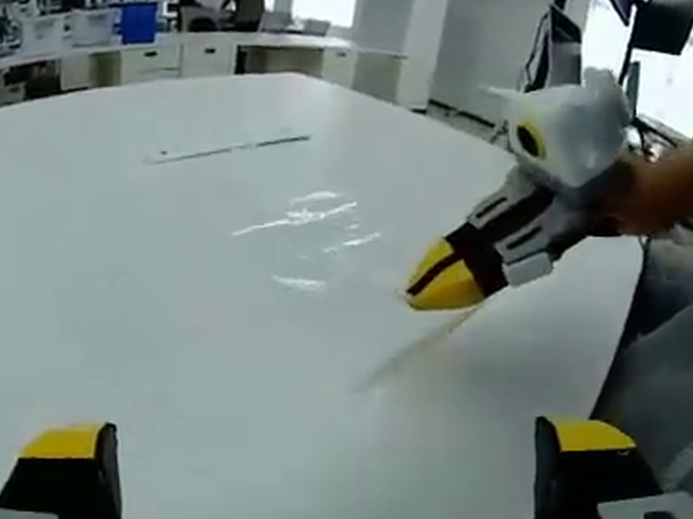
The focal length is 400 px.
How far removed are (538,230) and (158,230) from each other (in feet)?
1.15

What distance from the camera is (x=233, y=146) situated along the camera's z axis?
0.60m

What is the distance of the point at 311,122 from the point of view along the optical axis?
79.0 centimetres

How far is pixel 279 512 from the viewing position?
184mm

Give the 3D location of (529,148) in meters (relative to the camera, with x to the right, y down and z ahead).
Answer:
(0.121, -0.071, 0.237)

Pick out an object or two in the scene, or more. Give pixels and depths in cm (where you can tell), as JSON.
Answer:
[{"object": "white round table", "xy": [84, 277], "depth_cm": 29.8}, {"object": "thin long strip", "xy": [283, 141], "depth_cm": 66.6}, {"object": "clear resealable bag", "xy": [315, 224]}]

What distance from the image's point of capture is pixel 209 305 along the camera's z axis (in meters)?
0.31

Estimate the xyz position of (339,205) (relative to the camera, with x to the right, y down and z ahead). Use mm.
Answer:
(-8, -67, 494)

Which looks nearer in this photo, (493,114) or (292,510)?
(292,510)

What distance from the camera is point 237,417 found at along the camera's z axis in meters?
0.23

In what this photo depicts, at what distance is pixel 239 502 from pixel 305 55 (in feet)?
10.58

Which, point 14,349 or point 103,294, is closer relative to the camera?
point 14,349

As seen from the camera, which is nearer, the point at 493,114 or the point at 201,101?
the point at 201,101

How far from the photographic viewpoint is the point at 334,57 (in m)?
2.91

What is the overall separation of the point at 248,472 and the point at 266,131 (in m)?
0.62

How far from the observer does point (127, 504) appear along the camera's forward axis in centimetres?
16.2

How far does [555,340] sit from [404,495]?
0.22m

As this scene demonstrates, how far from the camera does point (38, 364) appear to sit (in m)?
0.21
